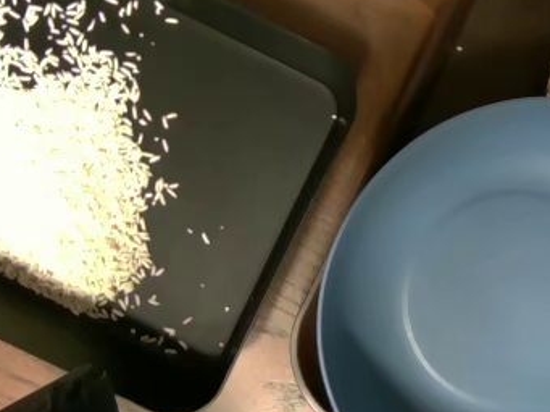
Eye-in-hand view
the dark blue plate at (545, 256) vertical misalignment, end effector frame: Down: 7 cm
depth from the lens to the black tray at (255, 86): 27 cm
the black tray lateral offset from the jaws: Left: 5 cm
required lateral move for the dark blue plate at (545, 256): Right
